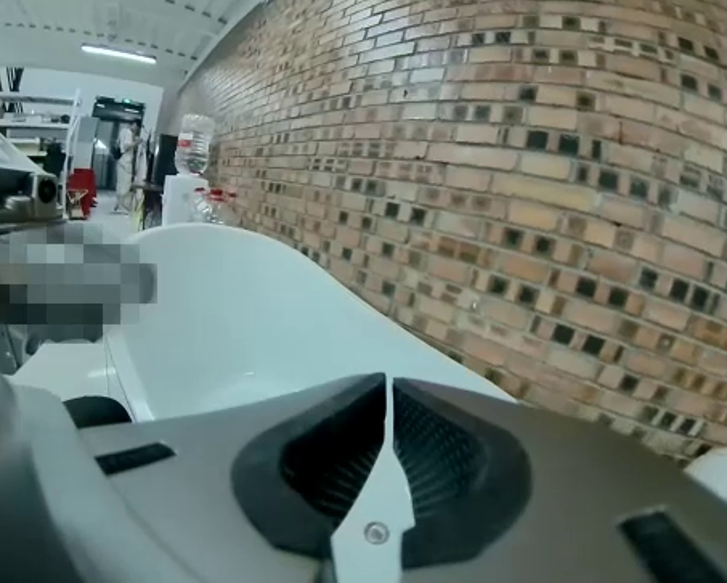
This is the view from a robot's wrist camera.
What's nearer the camera in this picture, the surface at 400,68 or the surface at 477,65?
surface at 477,65
What is the range offset of the surface at 252,98 behind the surface at 408,69? (Unit: metres)
0.569
checking depth order, the surface at 276,126 or the surface at 403,42 nearer the camera?
surface at 403,42
For this image, determine the depth of the surface at 304,34. (Unit: metres)
0.775
Give an estimate of the distance between the surface at 304,34 and the surface at 408,69. (Unit: metres)
0.754
